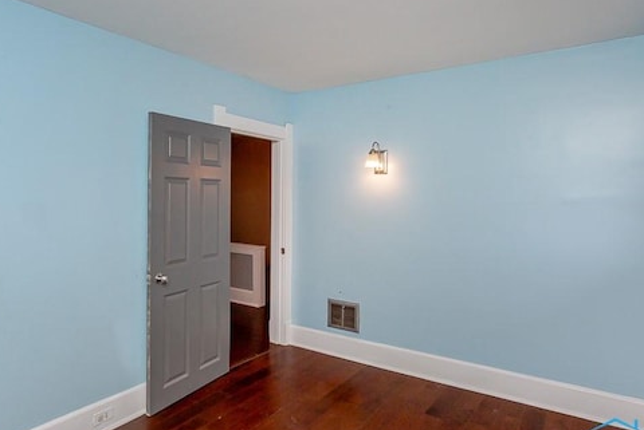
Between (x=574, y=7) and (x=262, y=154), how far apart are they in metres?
4.22

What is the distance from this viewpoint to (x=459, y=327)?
334 cm

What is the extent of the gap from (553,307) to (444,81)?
74.8 inches

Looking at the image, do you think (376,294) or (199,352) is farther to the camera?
(376,294)

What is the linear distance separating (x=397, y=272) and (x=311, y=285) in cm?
94

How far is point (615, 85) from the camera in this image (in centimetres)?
274

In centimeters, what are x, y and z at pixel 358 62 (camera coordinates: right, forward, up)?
(29, 316, 121)

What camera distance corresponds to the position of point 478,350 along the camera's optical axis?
327 cm

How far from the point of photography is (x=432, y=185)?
342 centimetres

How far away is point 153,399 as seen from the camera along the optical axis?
2.75m

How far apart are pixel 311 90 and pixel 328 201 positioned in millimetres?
1133

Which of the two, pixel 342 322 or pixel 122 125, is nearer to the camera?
pixel 122 125

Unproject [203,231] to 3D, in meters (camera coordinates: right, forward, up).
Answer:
(-0.94, 3.14, -0.12)

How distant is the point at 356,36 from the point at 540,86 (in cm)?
141

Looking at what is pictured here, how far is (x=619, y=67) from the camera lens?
107 inches

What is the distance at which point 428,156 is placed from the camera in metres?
3.43

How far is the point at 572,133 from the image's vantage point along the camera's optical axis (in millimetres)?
2879

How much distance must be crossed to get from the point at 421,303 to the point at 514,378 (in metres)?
0.83

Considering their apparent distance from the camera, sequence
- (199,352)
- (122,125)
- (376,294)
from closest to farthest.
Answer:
(122,125), (199,352), (376,294)

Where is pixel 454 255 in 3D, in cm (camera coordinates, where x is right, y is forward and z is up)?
(106, 334, -32)

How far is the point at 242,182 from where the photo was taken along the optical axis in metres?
6.07

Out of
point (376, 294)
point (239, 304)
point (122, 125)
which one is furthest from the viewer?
point (239, 304)

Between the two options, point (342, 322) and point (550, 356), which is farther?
point (342, 322)
